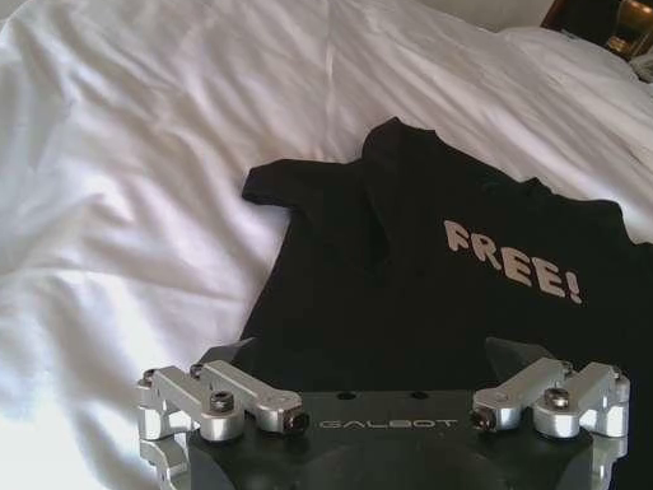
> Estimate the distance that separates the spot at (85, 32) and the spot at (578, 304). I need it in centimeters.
64.6 cm
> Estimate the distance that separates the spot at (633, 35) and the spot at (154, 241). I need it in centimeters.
262.6 cm
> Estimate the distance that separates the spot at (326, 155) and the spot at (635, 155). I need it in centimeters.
77.4 cm
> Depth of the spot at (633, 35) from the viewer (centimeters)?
225.2 cm
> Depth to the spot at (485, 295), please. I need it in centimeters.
48.1 cm
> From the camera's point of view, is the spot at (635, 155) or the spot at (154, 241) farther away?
The spot at (635, 155)
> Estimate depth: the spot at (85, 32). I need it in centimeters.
60.1 cm
